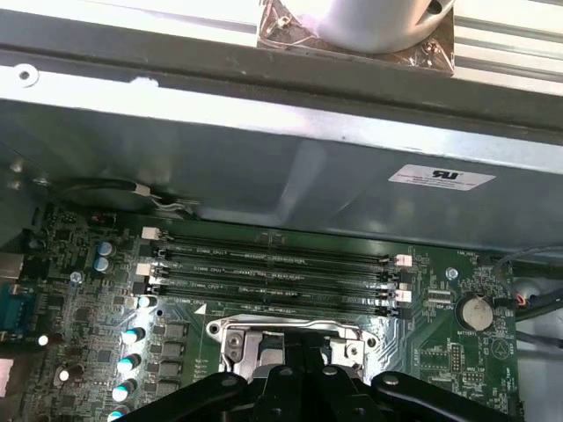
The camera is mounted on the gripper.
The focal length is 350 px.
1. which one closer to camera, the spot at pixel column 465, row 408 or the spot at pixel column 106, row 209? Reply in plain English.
The spot at pixel column 465, row 408, I think.
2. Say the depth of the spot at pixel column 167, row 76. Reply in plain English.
Depth: 71 millimetres.
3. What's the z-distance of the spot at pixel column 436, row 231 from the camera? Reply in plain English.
I'd estimate 191 millimetres.
